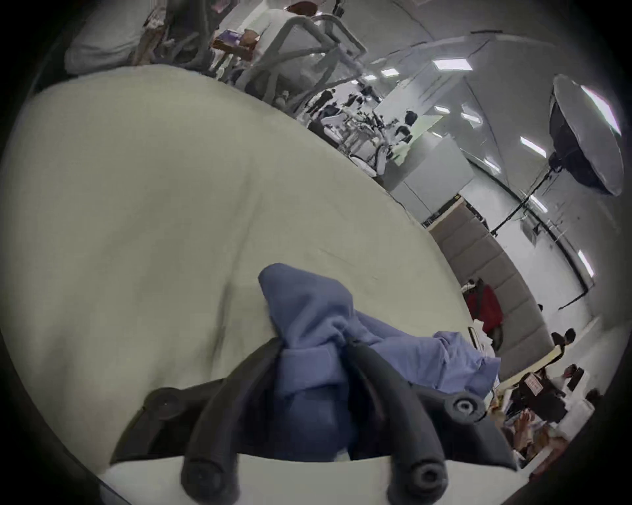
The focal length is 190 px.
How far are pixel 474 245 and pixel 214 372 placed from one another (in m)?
1.298

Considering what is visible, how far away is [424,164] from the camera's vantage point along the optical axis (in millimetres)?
2542

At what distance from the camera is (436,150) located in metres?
2.335

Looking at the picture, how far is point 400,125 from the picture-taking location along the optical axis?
86.21 inches

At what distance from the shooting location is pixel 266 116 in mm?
533

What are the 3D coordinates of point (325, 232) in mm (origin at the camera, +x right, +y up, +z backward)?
(12, 29, -272)

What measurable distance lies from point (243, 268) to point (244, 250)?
0.020 meters

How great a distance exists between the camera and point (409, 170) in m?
2.736

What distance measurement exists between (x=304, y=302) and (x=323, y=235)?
0.174m

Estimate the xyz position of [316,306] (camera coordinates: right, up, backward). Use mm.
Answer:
(0, -29, -100)

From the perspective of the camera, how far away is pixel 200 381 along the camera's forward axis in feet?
0.264

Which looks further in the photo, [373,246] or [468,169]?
[468,169]

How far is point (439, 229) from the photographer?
3.775 ft

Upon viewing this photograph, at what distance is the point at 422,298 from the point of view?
37.5cm

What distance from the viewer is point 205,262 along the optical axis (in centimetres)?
13.2

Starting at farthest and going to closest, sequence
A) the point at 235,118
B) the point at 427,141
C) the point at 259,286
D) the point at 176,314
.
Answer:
the point at 427,141, the point at 235,118, the point at 259,286, the point at 176,314

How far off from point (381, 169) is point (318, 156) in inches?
104.58

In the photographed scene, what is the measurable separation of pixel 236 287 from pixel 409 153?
3844mm

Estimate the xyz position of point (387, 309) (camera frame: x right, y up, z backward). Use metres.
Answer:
(0.105, -0.083, -0.255)

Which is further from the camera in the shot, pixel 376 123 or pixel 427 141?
pixel 427 141

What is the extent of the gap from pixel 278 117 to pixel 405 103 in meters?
5.693

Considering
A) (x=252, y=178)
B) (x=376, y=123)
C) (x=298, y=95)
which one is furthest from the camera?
(x=376, y=123)
